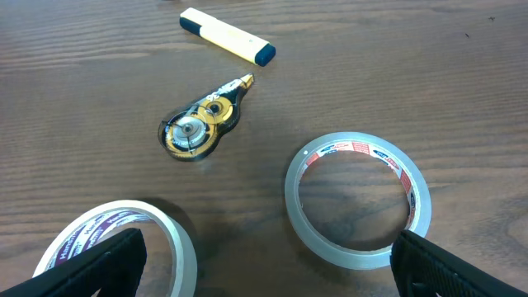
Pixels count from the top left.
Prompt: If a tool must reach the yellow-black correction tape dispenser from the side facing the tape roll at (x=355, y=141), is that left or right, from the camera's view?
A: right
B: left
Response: A

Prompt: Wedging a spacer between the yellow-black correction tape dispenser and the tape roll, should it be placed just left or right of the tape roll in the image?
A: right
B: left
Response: B

